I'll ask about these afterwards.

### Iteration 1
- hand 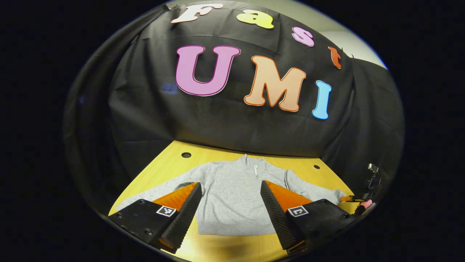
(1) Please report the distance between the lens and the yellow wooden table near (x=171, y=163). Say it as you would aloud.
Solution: Eighteen inches.
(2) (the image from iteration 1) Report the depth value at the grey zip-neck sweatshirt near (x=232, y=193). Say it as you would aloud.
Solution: Fourteen inches.
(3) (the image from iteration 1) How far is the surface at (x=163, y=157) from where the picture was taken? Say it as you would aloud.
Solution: Nineteen inches.

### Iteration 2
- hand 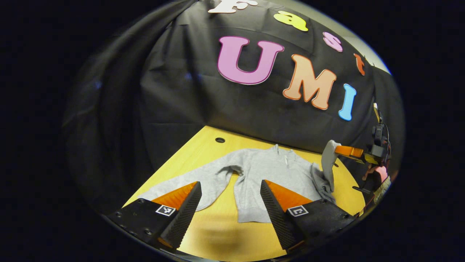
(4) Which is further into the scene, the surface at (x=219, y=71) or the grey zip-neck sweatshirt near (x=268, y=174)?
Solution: The surface at (x=219, y=71).

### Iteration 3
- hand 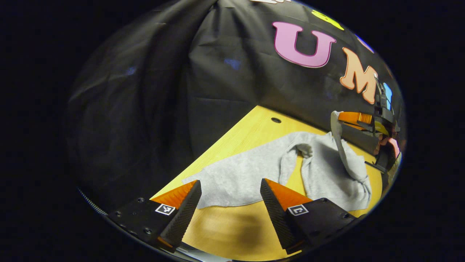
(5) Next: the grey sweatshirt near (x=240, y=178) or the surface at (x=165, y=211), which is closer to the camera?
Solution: The surface at (x=165, y=211).
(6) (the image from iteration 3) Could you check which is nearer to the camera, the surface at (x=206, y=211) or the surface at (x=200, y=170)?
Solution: The surface at (x=206, y=211).

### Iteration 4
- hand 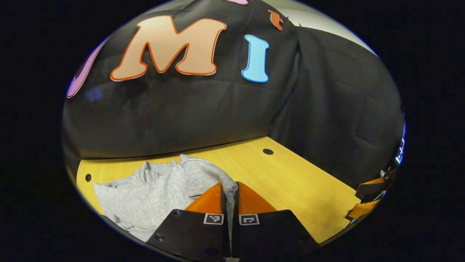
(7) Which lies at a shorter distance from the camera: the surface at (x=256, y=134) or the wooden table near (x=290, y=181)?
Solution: The wooden table near (x=290, y=181).
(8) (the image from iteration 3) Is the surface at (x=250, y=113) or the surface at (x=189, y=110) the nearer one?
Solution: The surface at (x=250, y=113).

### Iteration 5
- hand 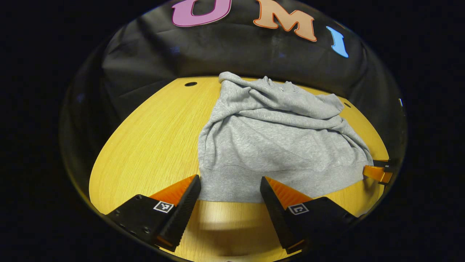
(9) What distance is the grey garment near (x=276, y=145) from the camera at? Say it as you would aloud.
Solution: Seven inches.
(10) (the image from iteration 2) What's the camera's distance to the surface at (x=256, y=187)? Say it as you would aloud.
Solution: Thirteen inches.

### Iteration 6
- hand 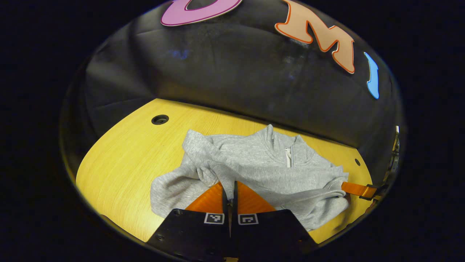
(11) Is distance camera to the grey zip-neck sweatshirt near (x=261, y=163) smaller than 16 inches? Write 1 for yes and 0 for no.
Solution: 1
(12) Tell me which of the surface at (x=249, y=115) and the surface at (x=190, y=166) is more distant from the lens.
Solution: The surface at (x=249, y=115).
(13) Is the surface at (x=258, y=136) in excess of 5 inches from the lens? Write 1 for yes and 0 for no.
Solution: 1
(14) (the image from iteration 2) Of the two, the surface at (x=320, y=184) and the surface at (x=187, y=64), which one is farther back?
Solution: The surface at (x=187, y=64).
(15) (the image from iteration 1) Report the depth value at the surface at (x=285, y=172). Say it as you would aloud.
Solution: Twenty inches.
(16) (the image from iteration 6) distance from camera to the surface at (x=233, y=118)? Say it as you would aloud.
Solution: Fourteen inches.
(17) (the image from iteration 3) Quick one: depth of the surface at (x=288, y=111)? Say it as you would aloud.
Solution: Twenty-three inches.
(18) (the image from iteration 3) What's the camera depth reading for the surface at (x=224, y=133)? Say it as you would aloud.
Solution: Twenty-nine inches.
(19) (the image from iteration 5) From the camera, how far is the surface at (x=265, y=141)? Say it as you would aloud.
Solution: Seven inches.
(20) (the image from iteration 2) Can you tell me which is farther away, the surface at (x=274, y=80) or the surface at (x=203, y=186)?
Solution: The surface at (x=274, y=80).
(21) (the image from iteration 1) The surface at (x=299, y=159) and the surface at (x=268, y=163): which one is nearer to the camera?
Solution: The surface at (x=268, y=163).
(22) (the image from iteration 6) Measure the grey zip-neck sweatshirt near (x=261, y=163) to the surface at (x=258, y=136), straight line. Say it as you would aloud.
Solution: Three inches.
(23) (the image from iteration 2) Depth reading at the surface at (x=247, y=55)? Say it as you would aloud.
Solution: Eighteen inches.
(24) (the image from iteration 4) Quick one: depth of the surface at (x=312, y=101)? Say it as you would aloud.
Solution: Twenty inches.
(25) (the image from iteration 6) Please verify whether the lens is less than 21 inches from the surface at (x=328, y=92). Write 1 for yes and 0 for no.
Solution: 1
